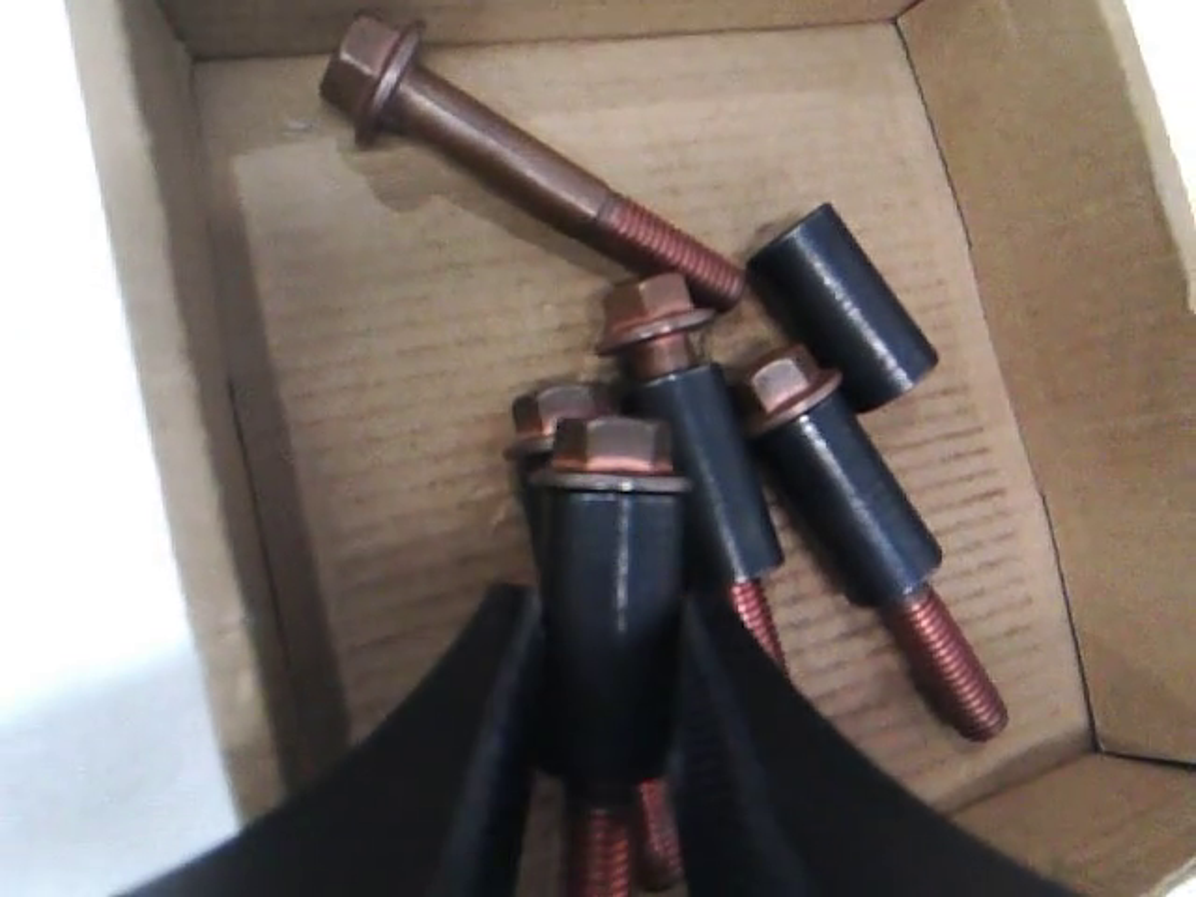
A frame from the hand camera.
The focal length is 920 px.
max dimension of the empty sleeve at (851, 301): 3.2 cm.
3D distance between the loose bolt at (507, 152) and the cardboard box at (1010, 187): 9.2 cm.
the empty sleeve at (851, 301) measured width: 1.6 cm.
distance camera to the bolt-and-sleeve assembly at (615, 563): 10.7 cm.
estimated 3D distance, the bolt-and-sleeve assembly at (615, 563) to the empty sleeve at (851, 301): 6.4 cm.
